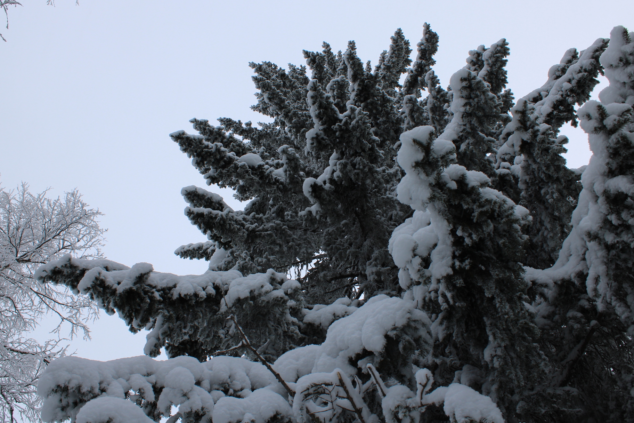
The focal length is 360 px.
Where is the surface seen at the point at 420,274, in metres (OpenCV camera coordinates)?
(0.69, 0.42, 2.46)

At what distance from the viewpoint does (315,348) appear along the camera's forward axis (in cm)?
305

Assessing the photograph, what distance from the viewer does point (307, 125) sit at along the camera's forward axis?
677cm

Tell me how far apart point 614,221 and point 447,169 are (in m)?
1.04

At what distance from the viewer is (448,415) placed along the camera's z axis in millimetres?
1906

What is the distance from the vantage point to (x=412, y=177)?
2196 mm

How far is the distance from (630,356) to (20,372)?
35.3 feet

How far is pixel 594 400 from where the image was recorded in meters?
2.94

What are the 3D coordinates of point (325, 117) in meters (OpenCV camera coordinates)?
(0.10, -1.21, 4.60)

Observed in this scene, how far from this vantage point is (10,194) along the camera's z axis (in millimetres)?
8854

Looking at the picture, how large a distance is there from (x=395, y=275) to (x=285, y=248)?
167 cm

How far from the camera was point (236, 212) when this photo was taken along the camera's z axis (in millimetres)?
5153

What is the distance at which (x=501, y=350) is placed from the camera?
225 centimetres

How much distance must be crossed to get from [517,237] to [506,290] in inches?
13.6

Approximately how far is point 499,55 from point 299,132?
3.02 m

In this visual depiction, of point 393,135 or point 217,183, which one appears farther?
point 393,135

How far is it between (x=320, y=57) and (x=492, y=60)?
2.99 meters

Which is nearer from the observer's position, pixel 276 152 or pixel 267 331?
pixel 267 331

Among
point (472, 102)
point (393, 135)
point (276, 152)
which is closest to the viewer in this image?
point (472, 102)

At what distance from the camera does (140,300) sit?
123 inches

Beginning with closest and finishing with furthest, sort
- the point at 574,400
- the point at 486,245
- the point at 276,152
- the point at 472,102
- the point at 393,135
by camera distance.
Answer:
the point at 486,245 < the point at 574,400 < the point at 472,102 < the point at 393,135 < the point at 276,152

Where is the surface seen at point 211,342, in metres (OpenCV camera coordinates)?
(-1.43, 1.77, 4.88)

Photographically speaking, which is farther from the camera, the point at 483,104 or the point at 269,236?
the point at 269,236
